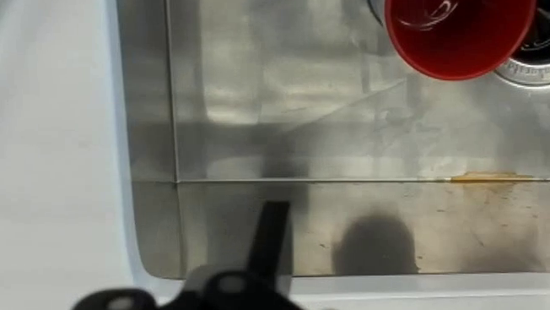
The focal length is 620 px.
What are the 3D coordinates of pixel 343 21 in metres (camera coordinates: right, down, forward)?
(0.052, -0.100, 0.462)

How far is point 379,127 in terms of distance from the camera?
49.2cm

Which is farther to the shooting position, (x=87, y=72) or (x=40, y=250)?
(x=40, y=250)

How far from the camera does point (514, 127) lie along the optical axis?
0.493m

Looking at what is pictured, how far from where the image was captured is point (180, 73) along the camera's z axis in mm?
474

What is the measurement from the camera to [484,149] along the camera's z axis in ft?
1.640

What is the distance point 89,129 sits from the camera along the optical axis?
306 mm

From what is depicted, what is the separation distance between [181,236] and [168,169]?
82 millimetres

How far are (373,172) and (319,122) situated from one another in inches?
2.45

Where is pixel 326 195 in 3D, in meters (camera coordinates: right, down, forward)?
(0.040, 0.032, 0.482)

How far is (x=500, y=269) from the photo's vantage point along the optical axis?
371 mm

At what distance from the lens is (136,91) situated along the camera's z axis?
0.348 meters

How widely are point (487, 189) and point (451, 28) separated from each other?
14.8cm

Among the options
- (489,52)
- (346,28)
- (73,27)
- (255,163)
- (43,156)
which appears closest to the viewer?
(73,27)

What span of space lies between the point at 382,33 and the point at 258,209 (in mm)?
163

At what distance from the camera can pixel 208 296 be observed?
11.4 centimetres

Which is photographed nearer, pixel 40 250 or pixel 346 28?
pixel 40 250

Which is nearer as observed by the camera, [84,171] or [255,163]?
[84,171]

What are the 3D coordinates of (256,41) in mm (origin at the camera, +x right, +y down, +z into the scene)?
(-13, -85, 467)

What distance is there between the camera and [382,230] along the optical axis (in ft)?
1.381

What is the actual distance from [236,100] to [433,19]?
160 millimetres

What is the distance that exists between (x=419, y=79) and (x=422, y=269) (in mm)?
172

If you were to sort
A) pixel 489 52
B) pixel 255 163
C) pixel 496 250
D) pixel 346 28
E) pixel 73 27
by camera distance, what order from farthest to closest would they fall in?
pixel 255 163 > pixel 346 28 > pixel 496 250 > pixel 489 52 > pixel 73 27
